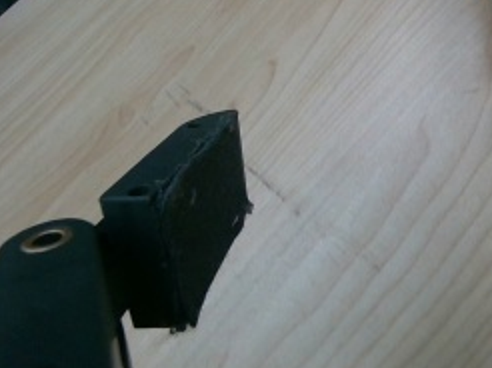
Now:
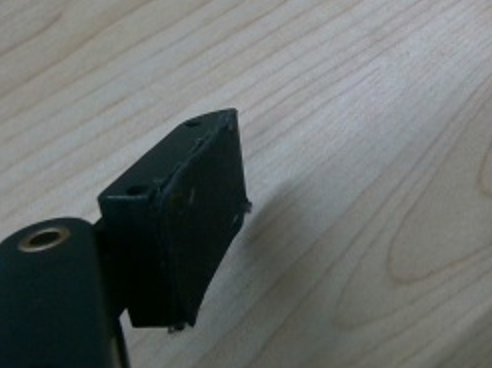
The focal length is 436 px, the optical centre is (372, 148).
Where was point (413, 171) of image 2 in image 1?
out of view
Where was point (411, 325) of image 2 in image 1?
out of view
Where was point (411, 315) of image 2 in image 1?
out of view
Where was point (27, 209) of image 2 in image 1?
out of view
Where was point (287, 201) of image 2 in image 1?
out of view
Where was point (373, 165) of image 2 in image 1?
out of view
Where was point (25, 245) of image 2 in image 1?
on the gripper
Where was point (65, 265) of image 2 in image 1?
on the gripper
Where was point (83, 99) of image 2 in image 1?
out of view
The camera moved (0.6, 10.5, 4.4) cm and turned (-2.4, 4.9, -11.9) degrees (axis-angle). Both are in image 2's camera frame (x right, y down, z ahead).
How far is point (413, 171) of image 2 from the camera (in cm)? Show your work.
Match in image 1: out of view, so can't triangulate
Estimated depth ≈ 12.1 cm
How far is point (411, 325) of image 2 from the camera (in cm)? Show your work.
Match in image 1: out of view, so can't triangulate
Estimated depth ≈ 10.7 cm
